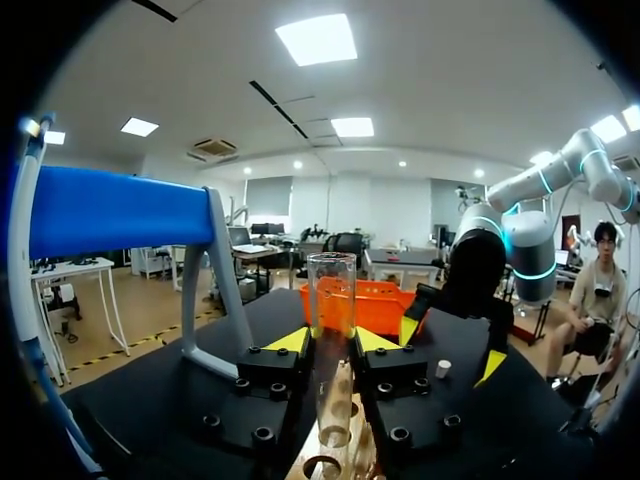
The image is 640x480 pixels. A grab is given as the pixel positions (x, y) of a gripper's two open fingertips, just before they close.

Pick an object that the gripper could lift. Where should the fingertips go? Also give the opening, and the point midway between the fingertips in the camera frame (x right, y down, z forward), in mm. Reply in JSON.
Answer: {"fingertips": [[429, 370], [452, 375]], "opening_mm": 42, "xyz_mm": [180, 200, 270]}

